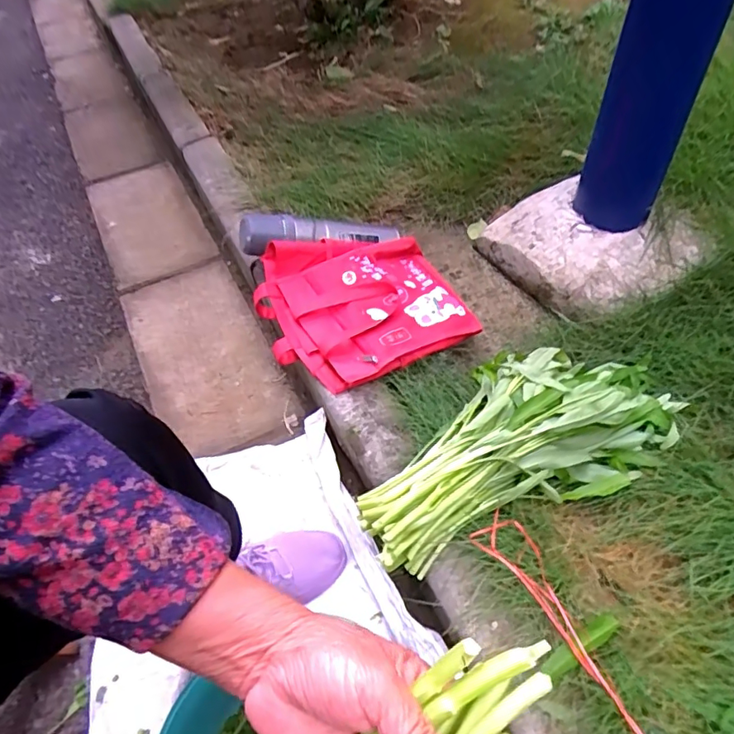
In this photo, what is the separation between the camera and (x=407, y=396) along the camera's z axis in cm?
73.1

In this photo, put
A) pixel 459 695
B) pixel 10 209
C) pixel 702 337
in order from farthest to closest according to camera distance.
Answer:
pixel 10 209
pixel 702 337
pixel 459 695

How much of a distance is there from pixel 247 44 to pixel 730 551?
6.507 ft

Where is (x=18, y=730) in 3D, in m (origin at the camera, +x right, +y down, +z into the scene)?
(-0.429, 0.447, 0.645)

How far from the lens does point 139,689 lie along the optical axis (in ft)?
2.134

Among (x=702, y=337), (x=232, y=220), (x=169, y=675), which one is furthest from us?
(x=232, y=220)

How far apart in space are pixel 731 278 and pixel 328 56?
1.247 metres

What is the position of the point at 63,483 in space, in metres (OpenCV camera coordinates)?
(-0.156, 0.060, 0.269)

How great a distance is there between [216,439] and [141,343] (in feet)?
0.998

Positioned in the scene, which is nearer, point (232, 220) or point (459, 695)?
point (459, 695)

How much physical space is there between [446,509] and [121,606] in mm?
386

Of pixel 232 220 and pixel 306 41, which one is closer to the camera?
pixel 232 220

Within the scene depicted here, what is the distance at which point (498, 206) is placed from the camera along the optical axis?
42.57 inches

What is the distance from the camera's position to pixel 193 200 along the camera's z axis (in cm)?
139.1

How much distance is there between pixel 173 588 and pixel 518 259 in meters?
0.810

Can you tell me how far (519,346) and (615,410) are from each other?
0.263 m

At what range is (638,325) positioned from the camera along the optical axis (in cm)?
75.8

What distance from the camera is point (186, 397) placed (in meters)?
0.947

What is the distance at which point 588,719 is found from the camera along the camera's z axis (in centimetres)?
46.9

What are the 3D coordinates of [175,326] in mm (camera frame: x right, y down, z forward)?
(-391, -84, 1072)

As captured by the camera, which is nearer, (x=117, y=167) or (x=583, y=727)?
(x=583, y=727)

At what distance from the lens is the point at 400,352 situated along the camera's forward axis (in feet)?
2.505

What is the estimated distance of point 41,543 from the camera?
0.850 ft
